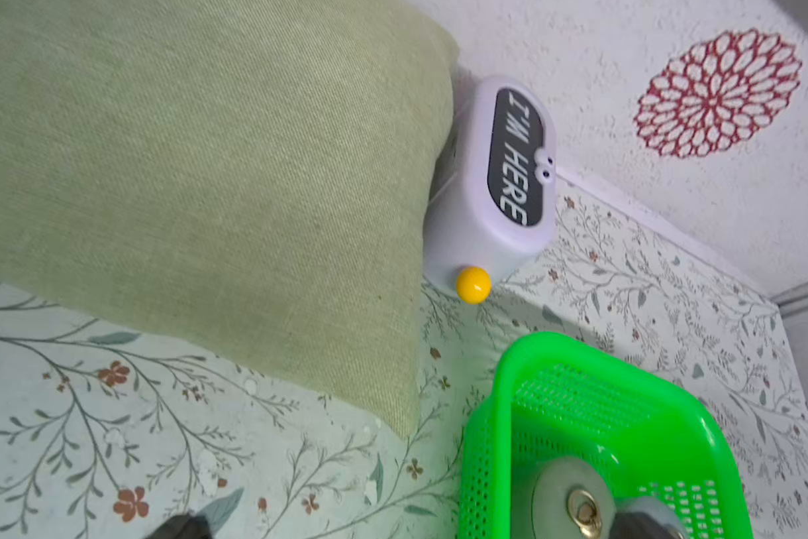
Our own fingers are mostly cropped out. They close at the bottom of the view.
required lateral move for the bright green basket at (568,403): right
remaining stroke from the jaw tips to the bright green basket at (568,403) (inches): 9.7
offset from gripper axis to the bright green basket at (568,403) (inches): right: 5.0 / down: 7.0
